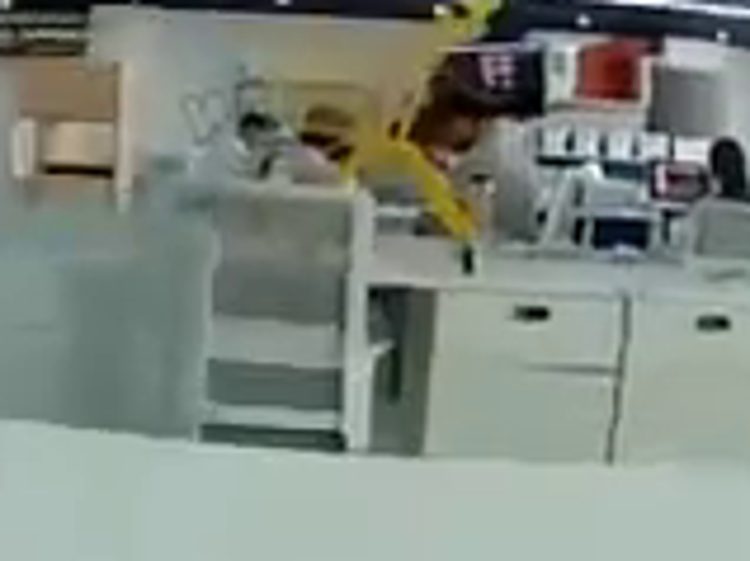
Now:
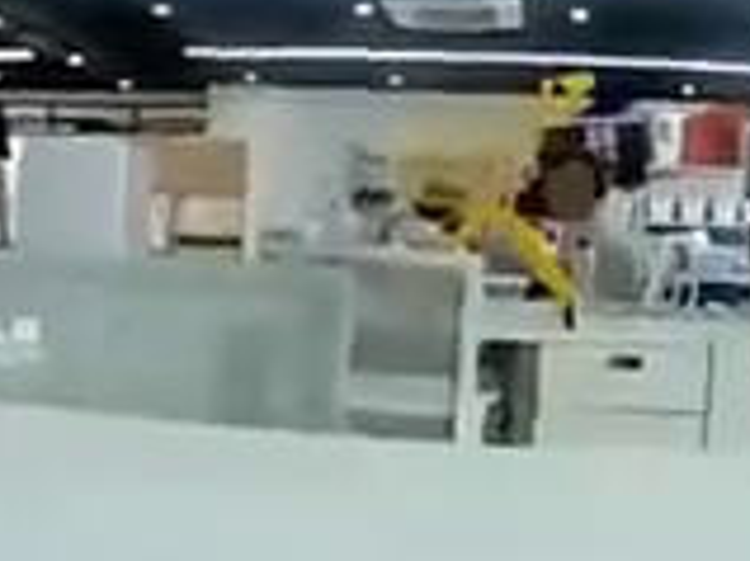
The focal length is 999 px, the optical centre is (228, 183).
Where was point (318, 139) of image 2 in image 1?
[199, 61]
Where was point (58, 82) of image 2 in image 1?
out of view
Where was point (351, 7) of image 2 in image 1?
out of view
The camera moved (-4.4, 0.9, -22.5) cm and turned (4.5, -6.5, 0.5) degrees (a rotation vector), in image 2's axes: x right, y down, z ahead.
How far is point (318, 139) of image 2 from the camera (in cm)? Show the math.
Same point in image 1: (199, 61)
Lens distortion: small
With the camera's turn undone = (199, 61) rotated by (-4.5, 6.5, -0.5) degrees = (312, 140)
Parallax in x = 312 - 318 = -6 px, too small to triangulate
Depth by eye: about 545.9 cm
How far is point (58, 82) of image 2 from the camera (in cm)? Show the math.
Same point in image 1: out of view, so can't triangulate
Depth by eye: about 543.2 cm
